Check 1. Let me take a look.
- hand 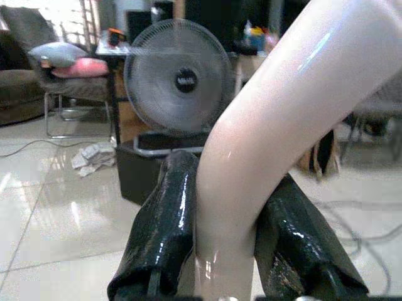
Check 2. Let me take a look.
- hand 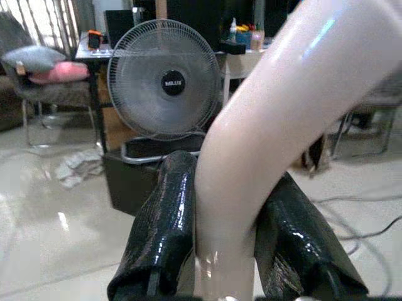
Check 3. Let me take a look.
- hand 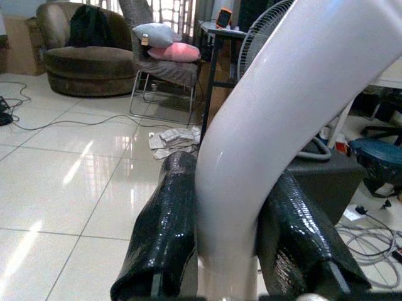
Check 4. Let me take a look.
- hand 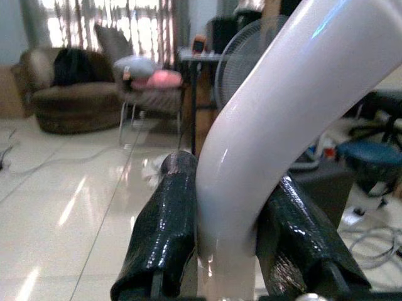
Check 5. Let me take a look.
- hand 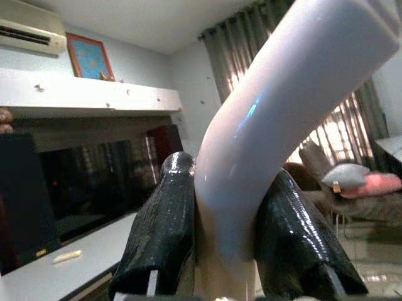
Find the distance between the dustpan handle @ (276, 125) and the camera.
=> 6.0 centimeters
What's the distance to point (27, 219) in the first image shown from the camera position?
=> 107.4 centimeters
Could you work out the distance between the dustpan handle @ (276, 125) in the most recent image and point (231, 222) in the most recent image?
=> 2.7 centimeters
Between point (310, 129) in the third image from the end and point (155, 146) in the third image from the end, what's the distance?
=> 135.0 centimeters
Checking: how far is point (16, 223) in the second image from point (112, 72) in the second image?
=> 77.3 centimeters
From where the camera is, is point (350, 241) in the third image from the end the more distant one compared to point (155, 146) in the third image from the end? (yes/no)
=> no
